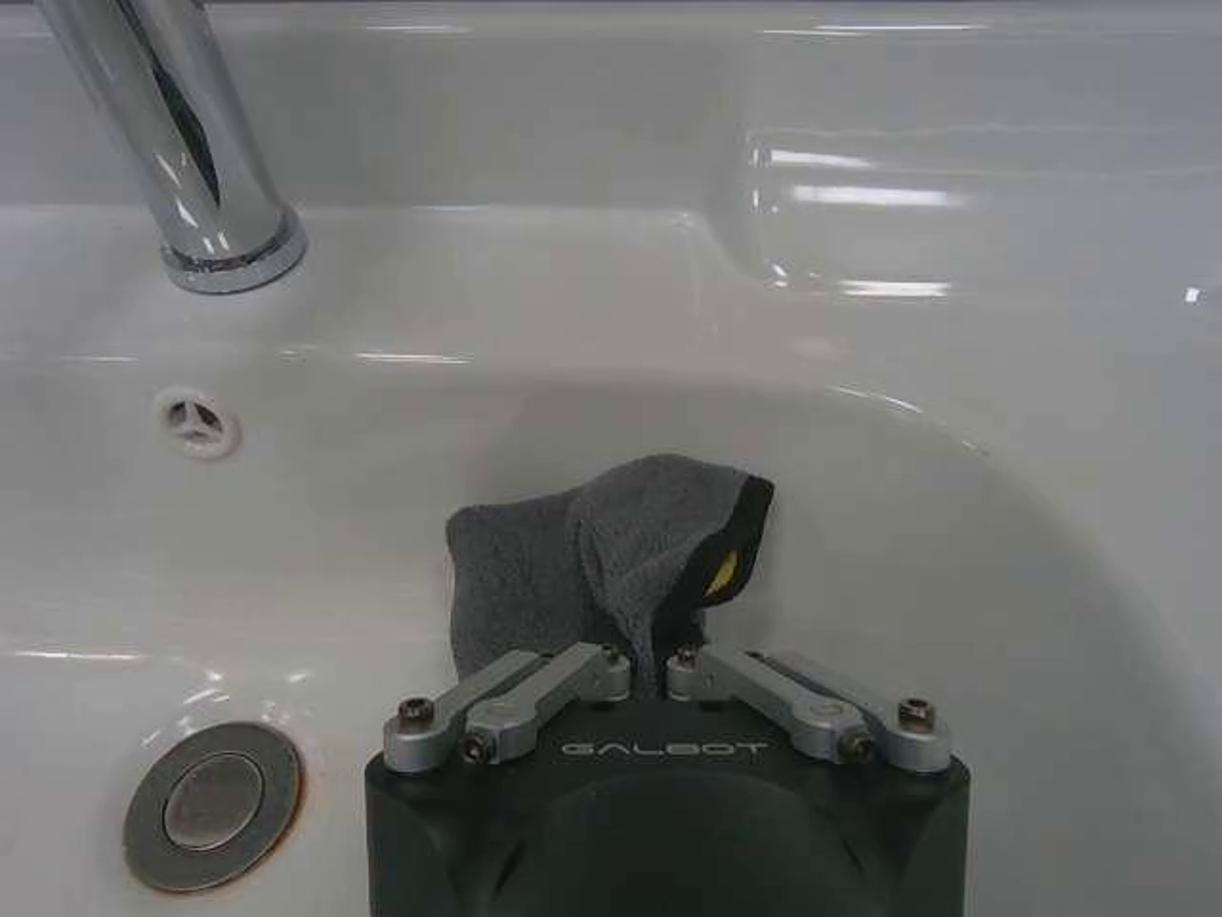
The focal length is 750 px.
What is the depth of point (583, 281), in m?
0.266
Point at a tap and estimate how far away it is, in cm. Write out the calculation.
Pixel: (174, 144)
Opposite edges: (125, 155), (239, 99)
Size in the image = sqrt((239 - 125)^2 + (155 - 99)^2) = 127 px
True size: about 4.1 cm
Depth = focal length * true size / size in the image = 750 * 4.1 / 127 = 24.2 cm
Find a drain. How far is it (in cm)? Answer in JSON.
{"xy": [212, 805], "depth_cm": 26.1}
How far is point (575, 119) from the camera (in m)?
0.274
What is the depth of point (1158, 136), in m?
0.258
